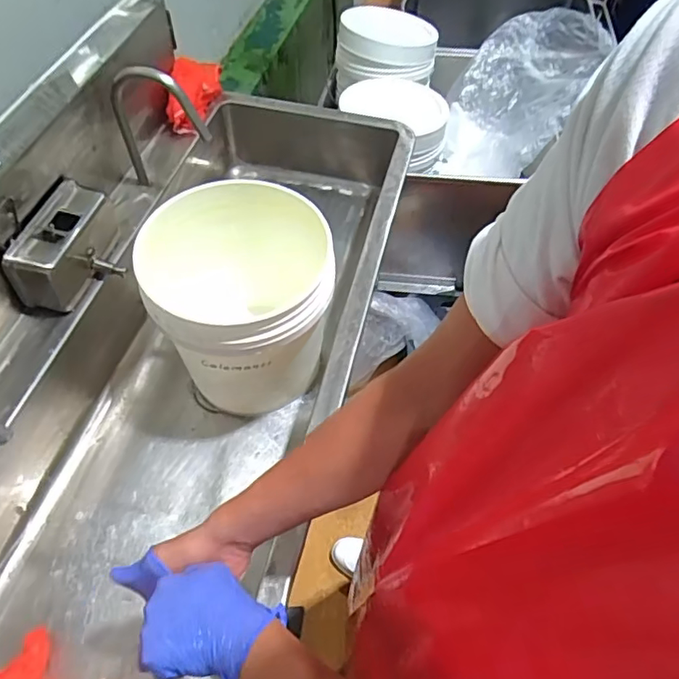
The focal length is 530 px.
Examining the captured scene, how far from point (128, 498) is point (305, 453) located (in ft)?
1.705

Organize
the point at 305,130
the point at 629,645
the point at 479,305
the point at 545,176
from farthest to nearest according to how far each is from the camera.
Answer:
the point at 305,130 → the point at 479,305 → the point at 545,176 → the point at 629,645

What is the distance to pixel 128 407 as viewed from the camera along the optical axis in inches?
39.77

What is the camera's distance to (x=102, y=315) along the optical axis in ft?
3.114

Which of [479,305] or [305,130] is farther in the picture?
[305,130]

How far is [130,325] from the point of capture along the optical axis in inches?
40.24

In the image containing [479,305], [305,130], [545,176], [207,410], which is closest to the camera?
[545,176]

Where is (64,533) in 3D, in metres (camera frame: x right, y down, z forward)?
(-0.445, 0.314, 0.858)

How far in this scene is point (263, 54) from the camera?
5.674 ft

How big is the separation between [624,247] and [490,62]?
164.4 centimetres

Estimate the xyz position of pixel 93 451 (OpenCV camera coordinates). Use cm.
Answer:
(-44.9, 20.4, 96.5)

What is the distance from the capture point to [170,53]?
1178 mm

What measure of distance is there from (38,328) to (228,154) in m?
0.699

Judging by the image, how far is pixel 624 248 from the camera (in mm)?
246

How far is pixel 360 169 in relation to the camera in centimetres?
134.1

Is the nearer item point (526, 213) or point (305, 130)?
point (526, 213)

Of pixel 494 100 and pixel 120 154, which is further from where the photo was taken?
pixel 494 100

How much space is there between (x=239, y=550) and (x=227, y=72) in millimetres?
1501

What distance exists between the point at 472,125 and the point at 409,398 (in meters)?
1.428

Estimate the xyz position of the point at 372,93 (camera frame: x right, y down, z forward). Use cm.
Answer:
(9.5, -71.0, 153.2)

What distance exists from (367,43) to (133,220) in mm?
937

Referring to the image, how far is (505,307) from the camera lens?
33.6 cm

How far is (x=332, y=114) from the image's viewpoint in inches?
49.25
